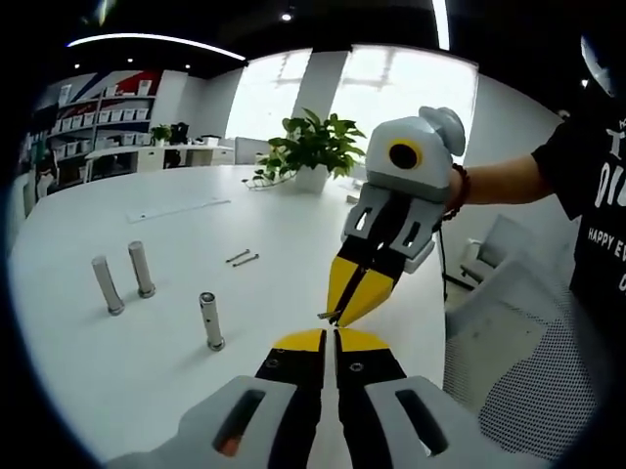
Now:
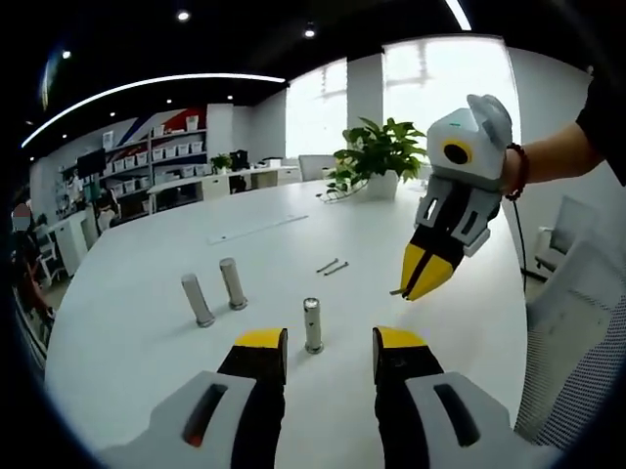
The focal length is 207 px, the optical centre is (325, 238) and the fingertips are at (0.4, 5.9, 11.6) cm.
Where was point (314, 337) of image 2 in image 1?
[214, 334]
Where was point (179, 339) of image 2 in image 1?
[90, 327]
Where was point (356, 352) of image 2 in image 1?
[262, 351]
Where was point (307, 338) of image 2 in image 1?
[208, 334]
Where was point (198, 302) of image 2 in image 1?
[107, 287]
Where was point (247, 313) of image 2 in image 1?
[155, 301]
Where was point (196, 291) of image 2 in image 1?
[105, 275]
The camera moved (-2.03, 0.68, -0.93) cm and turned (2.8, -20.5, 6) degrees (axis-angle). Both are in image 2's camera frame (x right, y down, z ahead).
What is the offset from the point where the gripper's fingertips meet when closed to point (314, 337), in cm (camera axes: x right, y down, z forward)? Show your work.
Match in image 1: (214, 334)
Lens distortion: too large to triangulate
Estimated depth ~ 17.5 cm
Right of the camera ~ -1.0 cm
Down from the camera ~ 9.2 cm
From the fingertips = (right, down, depth) - fingertips = (-1.0, 9.2, 17.5) - (0.4, 5.9, 11.6) = (-1.4, 3.3, 5.9) cm
Would the fingertips close on that exact spot? no
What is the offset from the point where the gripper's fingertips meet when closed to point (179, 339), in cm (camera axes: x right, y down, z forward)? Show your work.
Match in image 1: (90, 327)
Lens distortion: too large to triangulate
Estimated depth ~ 17.3 cm
Right of the camera ~ -16.9 cm
Down from the camera ~ 11.7 cm
From the fingertips = (right, down, depth) - fingertips = (-16.9, 11.7, 17.3) - (0.4, 5.9, 11.6) = (-17.3, 5.8, 5.7) cm
Would the fingertips close on that exact spot? no
